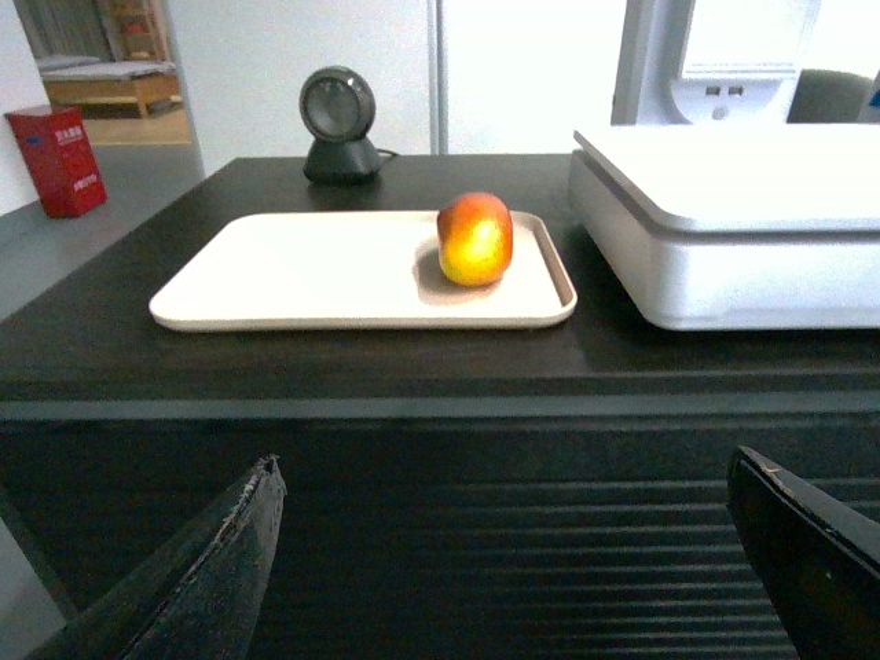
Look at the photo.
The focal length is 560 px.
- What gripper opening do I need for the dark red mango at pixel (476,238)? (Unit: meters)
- Roughly 0.057 meters
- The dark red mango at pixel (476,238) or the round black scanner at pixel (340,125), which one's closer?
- The dark red mango
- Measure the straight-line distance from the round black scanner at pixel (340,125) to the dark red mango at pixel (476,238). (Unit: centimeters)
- Roughly 37.3 centimeters
